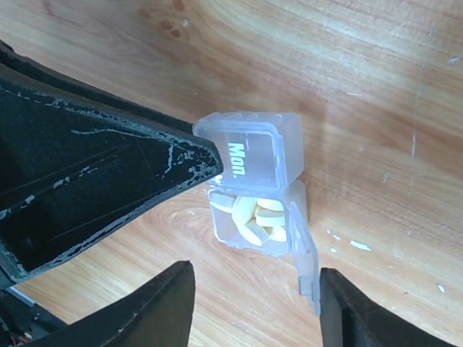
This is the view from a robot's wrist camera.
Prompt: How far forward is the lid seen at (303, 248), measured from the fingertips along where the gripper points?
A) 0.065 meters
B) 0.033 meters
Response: B) 0.033 meters

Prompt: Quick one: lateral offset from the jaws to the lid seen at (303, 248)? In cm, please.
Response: 2.0 centimeters right

